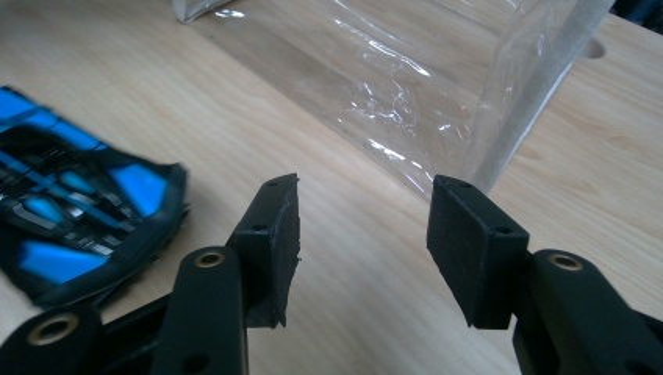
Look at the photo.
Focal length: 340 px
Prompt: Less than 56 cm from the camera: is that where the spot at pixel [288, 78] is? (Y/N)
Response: Y

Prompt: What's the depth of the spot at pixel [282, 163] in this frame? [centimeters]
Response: 19.2

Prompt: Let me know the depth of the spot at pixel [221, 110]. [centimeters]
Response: 20.9

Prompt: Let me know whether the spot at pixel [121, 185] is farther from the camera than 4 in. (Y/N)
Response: Y

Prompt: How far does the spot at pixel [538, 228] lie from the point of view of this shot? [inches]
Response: 7.3

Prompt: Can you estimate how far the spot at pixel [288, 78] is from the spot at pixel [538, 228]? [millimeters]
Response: 179

